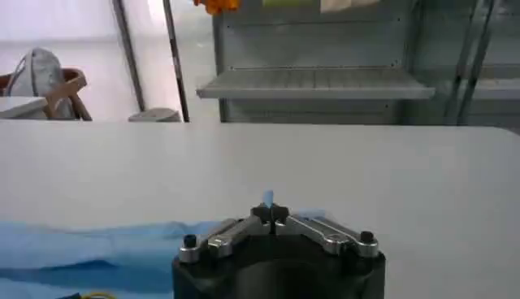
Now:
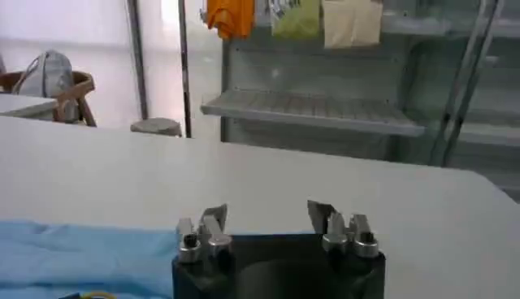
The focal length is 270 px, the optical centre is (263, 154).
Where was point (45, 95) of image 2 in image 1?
[36, 95]
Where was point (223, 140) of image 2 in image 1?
[223, 121]
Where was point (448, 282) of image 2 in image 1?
[492, 253]
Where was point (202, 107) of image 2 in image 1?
[198, 91]
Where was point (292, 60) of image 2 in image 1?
[287, 32]
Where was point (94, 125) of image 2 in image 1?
[89, 120]
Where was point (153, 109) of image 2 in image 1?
[149, 99]
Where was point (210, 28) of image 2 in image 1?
[196, 4]
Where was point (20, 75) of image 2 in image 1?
[9, 77]
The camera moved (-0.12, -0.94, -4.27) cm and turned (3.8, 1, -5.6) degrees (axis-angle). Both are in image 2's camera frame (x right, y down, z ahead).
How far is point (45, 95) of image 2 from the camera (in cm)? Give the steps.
In image 1: (36, 95)
Lens distortion: small
With the camera's turn undone = (36, 95) rotated by (-3.8, -1, 5.6) degrees = (37, 91)
Parallax in x = 37 - 45 = -8 px, too small to triangulate
Estimated depth ≈ 148.2 cm
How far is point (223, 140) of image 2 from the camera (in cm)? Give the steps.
In image 1: (223, 121)
Lens distortion: small
With the camera's turn undone = (223, 121) rotated by (-3.8, -1, 5.6) degrees = (221, 135)
Parallax in y = 135 - 140 = -5 px, too small to triangulate
Estimated depth ≈ 157.5 cm
